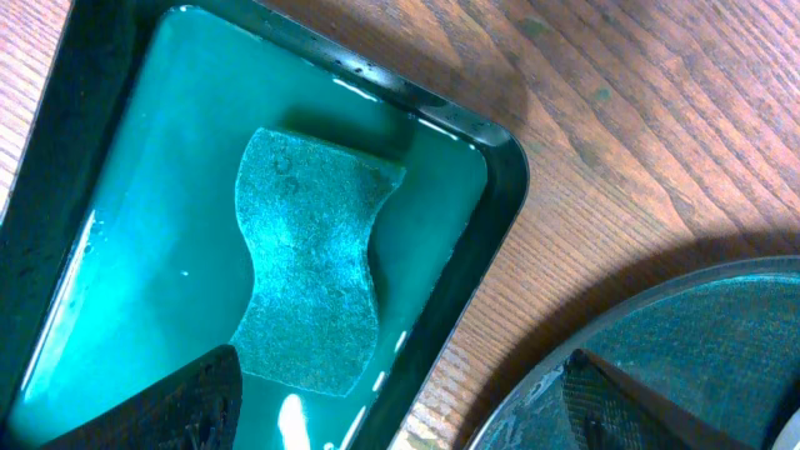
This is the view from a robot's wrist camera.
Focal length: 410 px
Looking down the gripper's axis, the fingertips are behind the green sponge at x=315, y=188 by 9.6 centimeters.
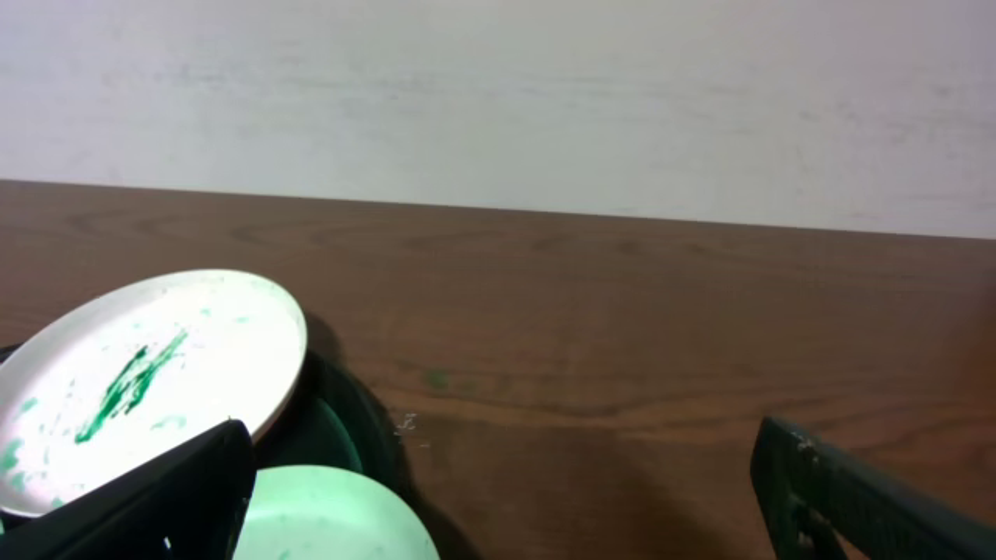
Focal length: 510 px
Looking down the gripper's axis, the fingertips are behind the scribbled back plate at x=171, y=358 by 20.8 centimeters.
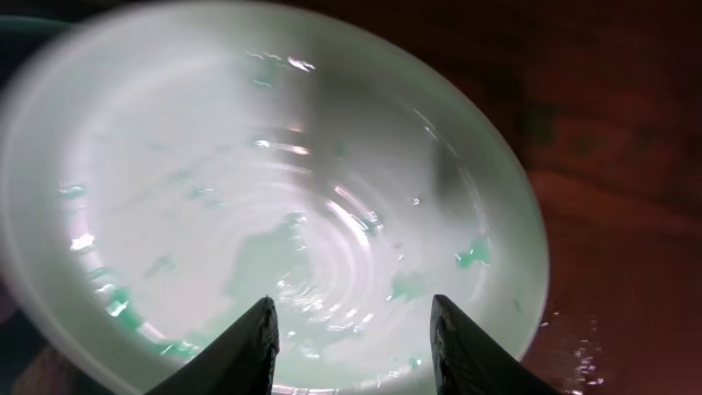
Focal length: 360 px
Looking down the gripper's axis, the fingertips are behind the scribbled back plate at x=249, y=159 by 6.4 centimeters.
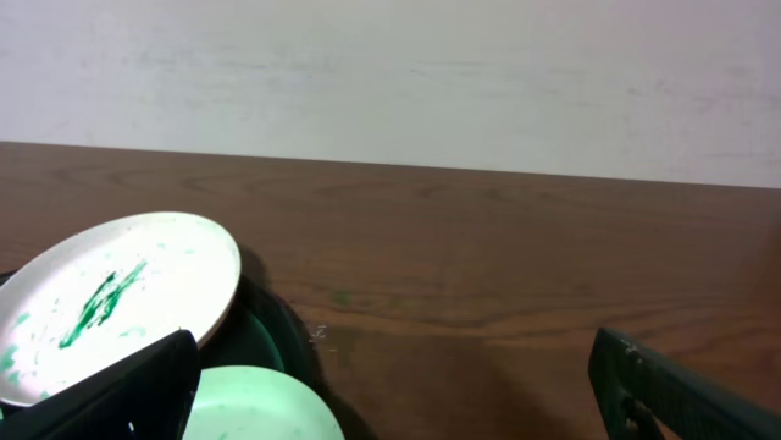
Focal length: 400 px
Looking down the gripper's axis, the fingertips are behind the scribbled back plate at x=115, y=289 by 19.9 centimeters.
